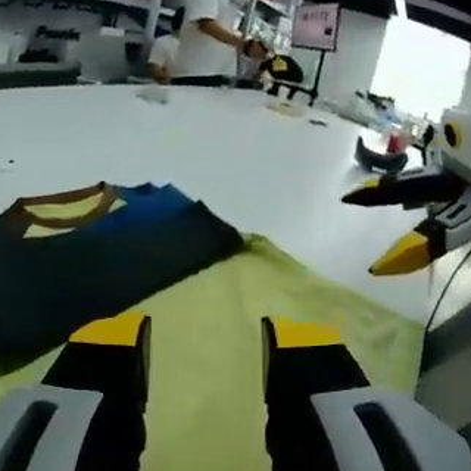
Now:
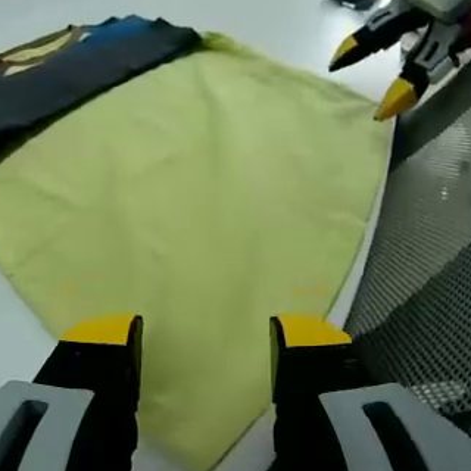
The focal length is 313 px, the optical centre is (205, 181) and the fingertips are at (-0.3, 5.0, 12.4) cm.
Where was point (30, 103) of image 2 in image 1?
[51, 299]
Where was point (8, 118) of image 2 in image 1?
[26, 315]
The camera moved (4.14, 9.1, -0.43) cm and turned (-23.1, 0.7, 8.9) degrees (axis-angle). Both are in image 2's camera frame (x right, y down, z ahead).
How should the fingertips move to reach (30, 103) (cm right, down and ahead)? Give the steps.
Same point in image 1: (51, 299)
Lens distortion: too large to triangulate
Depth: about 24.5 cm
Right of the camera: about -15.9 cm
Down from the camera: about -7.0 cm
Offset = (right, down, depth) - fingertips = (-15.9, -7.0, 24.5) - (-0.3, 5.0, 12.4) = (-15.6, -12.0, 12.1) cm
Between the fingers? no
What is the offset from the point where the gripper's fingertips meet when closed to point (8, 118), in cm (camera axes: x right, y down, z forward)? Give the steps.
Same point in image 1: (26, 315)
Lens distortion: too large to triangulate
Depth: about 21.5 cm
Right of the camera: about -16.2 cm
Down from the camera: about -5.1 cm
Offset = (right, down, depth) - fingertips = (-16.2, -5.1, 21.5) - (-0.3, 5.0, 12.4) = (-15.9, -10.1, 9.1) cm
Between the fingers? no
